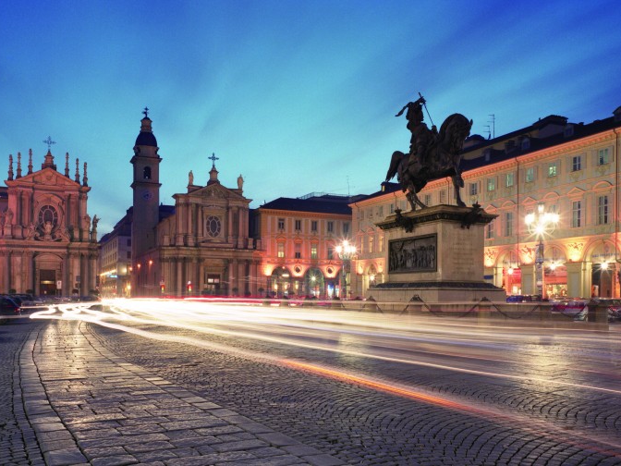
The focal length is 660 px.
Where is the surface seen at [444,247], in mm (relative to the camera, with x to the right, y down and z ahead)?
(5771, 617, 28372)

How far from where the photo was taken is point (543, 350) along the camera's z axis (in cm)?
1581

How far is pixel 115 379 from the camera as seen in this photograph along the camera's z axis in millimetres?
10423

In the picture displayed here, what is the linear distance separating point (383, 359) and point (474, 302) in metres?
13.6

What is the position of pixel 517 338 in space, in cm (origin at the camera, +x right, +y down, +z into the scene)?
(607, 311, 1945)

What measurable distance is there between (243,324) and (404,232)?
30.0 ft

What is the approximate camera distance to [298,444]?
6081 mm

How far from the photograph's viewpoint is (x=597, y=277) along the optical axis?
52.1 meters

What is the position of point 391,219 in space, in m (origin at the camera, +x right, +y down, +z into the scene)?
(3.99, -0.66, 32.55)

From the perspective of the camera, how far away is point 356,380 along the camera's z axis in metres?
10.6

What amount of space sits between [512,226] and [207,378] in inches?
2138

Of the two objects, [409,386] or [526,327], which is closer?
[409,386]

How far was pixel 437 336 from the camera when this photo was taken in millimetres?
20348

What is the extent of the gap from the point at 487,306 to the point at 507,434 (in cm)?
2019

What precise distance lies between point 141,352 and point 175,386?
605cm

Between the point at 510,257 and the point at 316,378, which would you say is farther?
the point at 510,257

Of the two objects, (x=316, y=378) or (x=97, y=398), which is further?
(x=316, y=378)

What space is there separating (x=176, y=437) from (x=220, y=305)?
52.2m

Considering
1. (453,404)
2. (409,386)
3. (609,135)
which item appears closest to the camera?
(453,404)

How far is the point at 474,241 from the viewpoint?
29.1 meters

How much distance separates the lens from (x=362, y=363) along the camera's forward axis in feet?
42.8

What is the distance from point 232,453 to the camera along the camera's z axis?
18.9ft

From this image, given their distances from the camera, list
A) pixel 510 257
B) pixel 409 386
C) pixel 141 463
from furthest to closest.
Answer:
pixel 510 257 → pixel 409 386 → pixel 141 463
